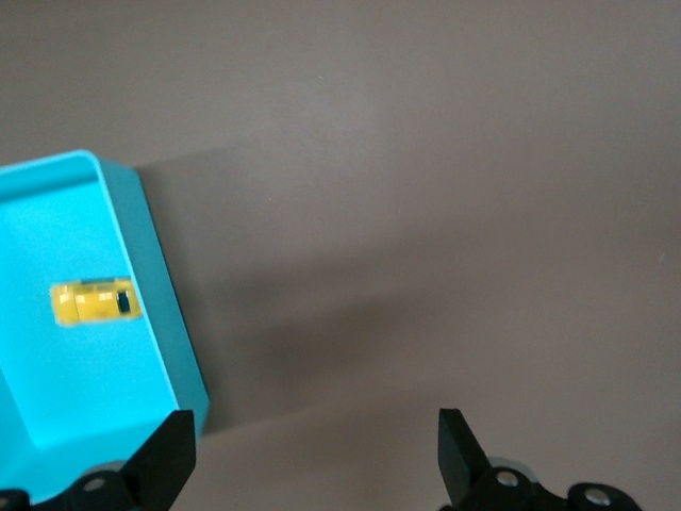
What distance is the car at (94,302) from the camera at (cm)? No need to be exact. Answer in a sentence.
From where the picture was taken, the car at (94,302) is about 43 cm away.
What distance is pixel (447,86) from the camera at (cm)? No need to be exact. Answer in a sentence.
From where the picture was taken, pixel (447,86) is about 44 cm away.
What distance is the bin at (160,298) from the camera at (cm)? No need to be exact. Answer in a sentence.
From where the picture was taken, the bin at (160,298) is about 42 cm away.
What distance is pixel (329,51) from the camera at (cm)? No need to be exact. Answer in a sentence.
From where the picture was taken, pixel (329,51) is about 43 cm away.
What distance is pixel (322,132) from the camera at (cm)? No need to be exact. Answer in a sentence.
From where the picture was taken, pixel (322,132) is about 45 cm away.
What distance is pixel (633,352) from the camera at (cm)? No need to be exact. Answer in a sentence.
From where the picture was taken, pixel (633,352) is about 52 cm away.
